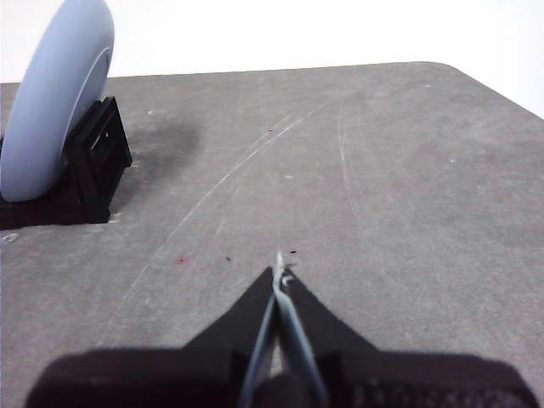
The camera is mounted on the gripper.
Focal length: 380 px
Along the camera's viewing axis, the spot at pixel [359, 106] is 57.1 cm out.
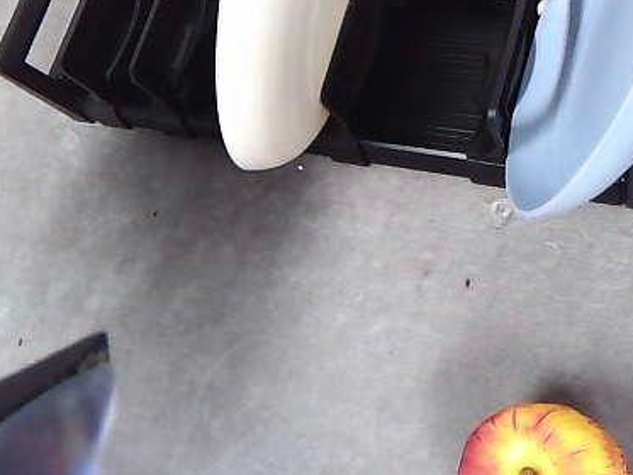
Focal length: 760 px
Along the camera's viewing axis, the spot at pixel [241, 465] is 42.8 cm out.
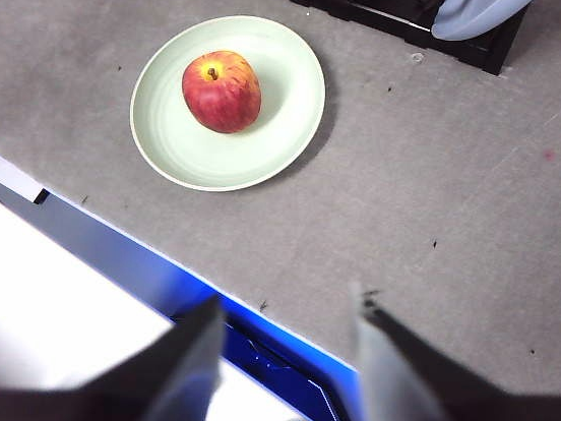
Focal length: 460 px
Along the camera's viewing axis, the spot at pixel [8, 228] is 48.1 cm out.
